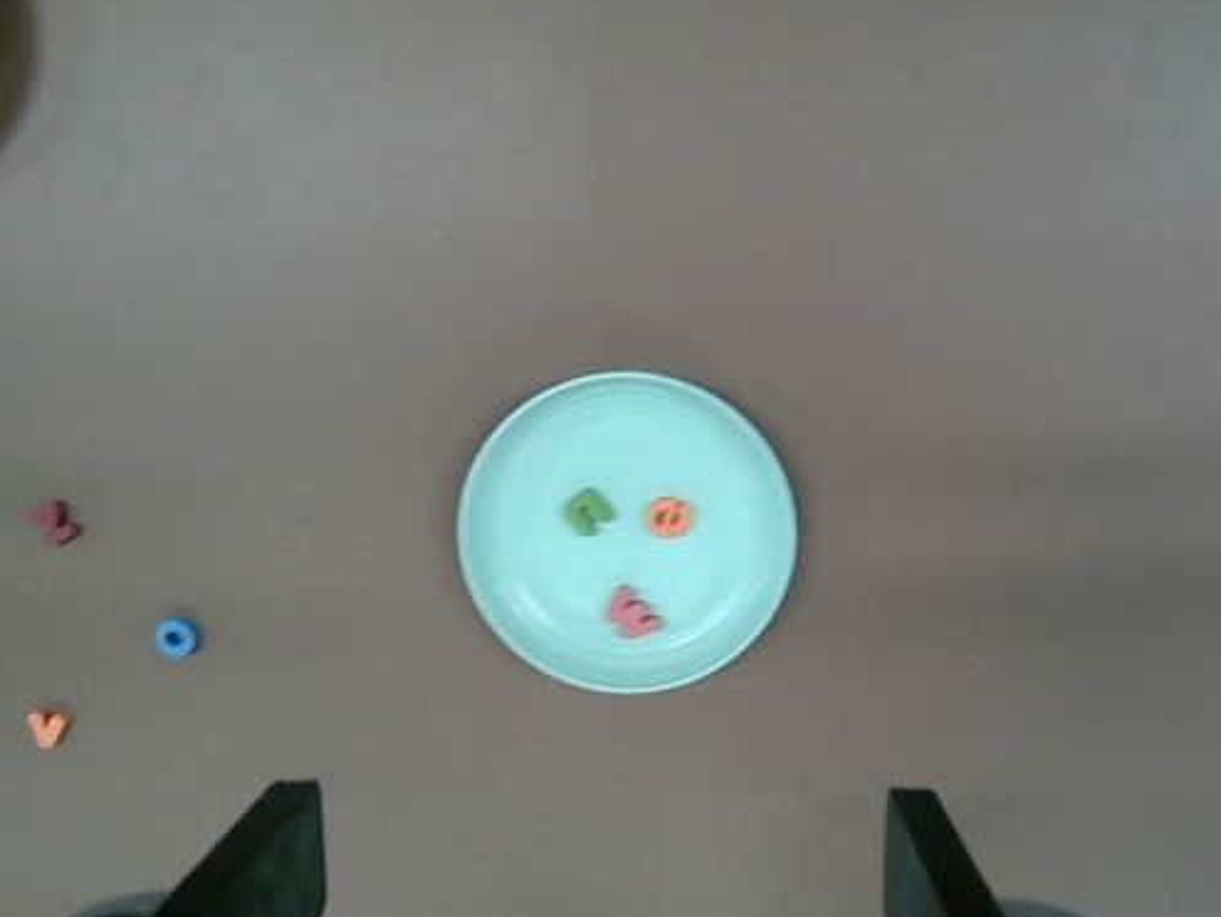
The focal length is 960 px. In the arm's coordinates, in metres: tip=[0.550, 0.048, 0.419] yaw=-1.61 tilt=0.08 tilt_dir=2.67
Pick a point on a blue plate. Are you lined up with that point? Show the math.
Blue plate: at (589, 574)
Going straight down, the gripper lands at: (675, 428)
Gap right in the picture ≈ -0.054 m
Gap up in the picture ≈ -0.093 m
Picture right, in the arm's axes = (cos(yaw), sin(yaw)) = (cos(-1.61), sin(-1.61)) = (-0.039, -0.999)
Picture up, in the arm's axes = (-sin(yaw), cos(yaw)) = (0.999, -0.039)
Move = gap right * picture right + gap up * picture up = -0.054 * (-0.039, -0.999) + (-0.093) * (0.999, -0.039) = (-0.091, 0.058) m
Goal = tip + move = (0.550, 0.048) + (-0.091, 0.058) = (0.459, 0.106) m
Length of the move = sqrt((-0.091)^2 + 0.058^2) = 0.108 m
Lined up (within 0.02 m)? 0.108 >= 0.02, so no
